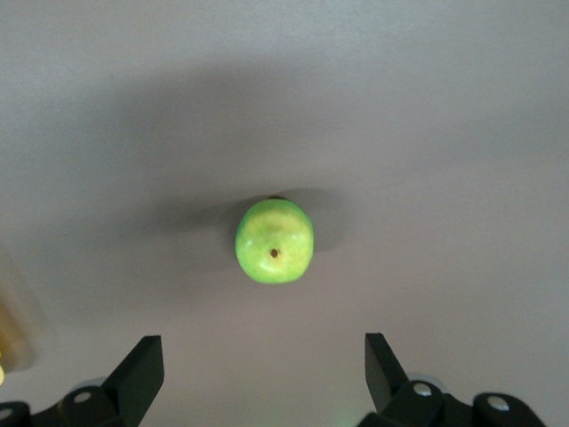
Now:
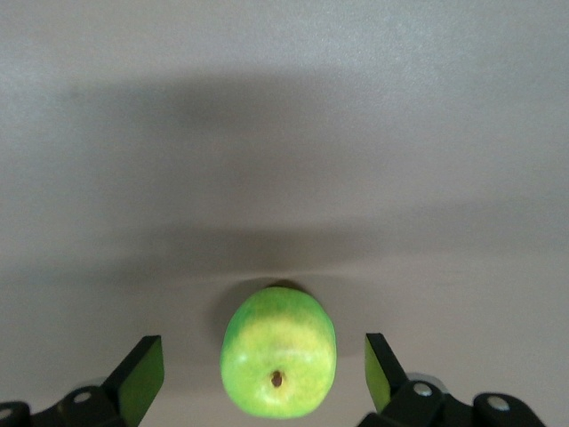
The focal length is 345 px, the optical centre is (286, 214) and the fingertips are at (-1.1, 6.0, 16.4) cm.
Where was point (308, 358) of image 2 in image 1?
[293, 236]
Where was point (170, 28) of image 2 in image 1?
[174, 23]
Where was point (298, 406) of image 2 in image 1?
[291, 270]
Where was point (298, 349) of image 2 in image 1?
[286, 230]
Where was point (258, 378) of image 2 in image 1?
[261, 252]
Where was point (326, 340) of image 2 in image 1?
[305, 224]
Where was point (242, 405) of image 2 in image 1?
[252, 273]
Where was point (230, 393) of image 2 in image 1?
[243, 266]
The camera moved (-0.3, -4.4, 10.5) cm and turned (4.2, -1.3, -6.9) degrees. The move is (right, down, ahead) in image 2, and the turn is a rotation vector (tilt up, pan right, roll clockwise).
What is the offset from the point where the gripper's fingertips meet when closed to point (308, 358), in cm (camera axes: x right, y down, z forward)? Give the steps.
Same point in image 1: (293, 236)
Lens distortion: small
With the camera's turn undone = (293, 236) rotated by (-4.2, 1.3, 6.9) degrees = (297, 263)
Shift in y = 263 - 358 = -95 px
Pixels from centre = 263 - 214 = 49 px
Depth = (focal length × move down - pixels from centre × move ahead) / shift = (345 × (-4.4) - 49 × 10.5) / (-95) = (-1518 - 514.5) / (-95) = -2032.5 / (-95) = 21.4 cm
Right of the camera = (x - centre x) × depth / focal length = (308 - 286) × 21.4 / 345 = 1.4 cm
Down from the camera = (y - centre y) × depth / focal length = (358 - 214) × 21.4 / 345 = 8.9 cm
From the fingertips = (right, down, depth) - fingertips = (1.4, 8.9, 21.4) - (-1.1, 6.0, 16.4) = (2.5, 2.9, 5.0) cm
Between the fingers? no
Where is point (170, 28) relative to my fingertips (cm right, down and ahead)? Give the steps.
Same point in image 1: (174, 23)
Lens distortion: small
With the camera's turn undone = (174, 23) rotated by (-4.2, 1.3, 6.9) degrees = (208, 45)
Shift in x = 208 - 170 = 38 px
Pixels from centre = 208 - 286 = -78 px
Depth = (focal length × move right - pixels from centre × move ahead) / shift = (345 × (-0.3) - (-78) × 10.5) / 38 = (-103.5 - (-819)) / 38 = 715.5 / 38 = 18.8 cm
Right of the camera = (x - centre x) × depth / focal length = (170 - 286) × 18.8 / 345 = -6.3 cm
Down from the camera = (y - centre y) × depth / focal length = (28 - 214) × 18.8 / 345 = -10.1 cm
From the fingertips = (right, down, depth) - fingertips = (-6.3, -10.1, 18.8) - (-1.1, 6.0, 16.4) = (-5.2, -16.1, 2.4) cm
Between the fingers? no
